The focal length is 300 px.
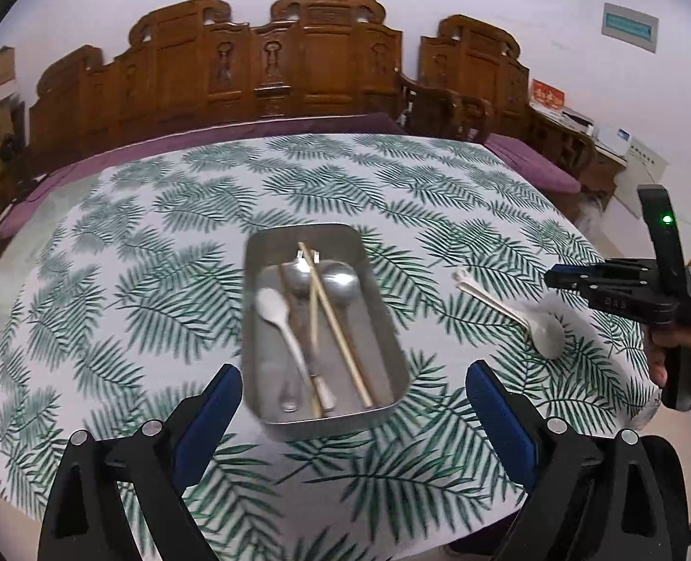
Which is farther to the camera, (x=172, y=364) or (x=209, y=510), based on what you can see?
(x=172, y=364)

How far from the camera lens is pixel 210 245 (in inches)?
14.65

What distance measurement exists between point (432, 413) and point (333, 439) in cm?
9.0

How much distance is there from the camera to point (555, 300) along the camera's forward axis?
34.2 centimetres

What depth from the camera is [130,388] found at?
222 millimetres

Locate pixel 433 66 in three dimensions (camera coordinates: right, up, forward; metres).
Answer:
(0.427, 1.072, 1.143)

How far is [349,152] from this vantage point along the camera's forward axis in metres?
0.61

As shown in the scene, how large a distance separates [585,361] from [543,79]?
6.078 feet

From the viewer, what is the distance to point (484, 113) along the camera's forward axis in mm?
797

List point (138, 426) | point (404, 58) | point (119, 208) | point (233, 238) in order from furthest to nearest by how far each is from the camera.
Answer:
point (404, 58)
point (119, 208)
point (233, 238)
point (138, 426)

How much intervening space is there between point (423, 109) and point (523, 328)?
97.8cm

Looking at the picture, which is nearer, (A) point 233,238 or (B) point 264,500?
(B) point 264,500

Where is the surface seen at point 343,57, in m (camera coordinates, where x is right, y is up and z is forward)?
(-0.020, 1.017, 1.069)

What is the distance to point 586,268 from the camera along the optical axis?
0.23m

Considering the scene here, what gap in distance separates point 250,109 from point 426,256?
1170mm

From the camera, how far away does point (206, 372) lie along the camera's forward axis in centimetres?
24.8

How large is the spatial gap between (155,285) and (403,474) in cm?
34.3

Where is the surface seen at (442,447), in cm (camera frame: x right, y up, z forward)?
(8.1, -14.2, 21.3)

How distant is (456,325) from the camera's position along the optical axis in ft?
1.00

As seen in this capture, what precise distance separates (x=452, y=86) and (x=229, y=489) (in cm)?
167.7

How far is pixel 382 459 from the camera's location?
20.6 centimetres

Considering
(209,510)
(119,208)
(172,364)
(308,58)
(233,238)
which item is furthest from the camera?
(308,58)

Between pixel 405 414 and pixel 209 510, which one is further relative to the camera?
pixel 405 414
